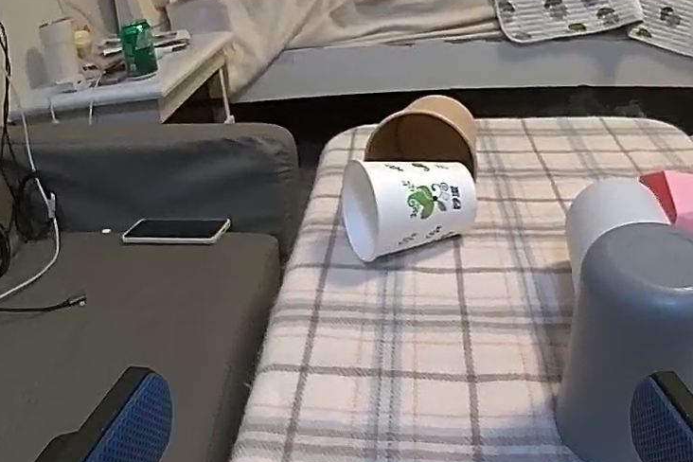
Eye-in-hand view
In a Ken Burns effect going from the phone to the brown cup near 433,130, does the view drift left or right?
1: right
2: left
1
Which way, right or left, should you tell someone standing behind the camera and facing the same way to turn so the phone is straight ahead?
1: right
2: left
2
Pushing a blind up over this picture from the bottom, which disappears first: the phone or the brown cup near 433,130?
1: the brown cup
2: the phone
2
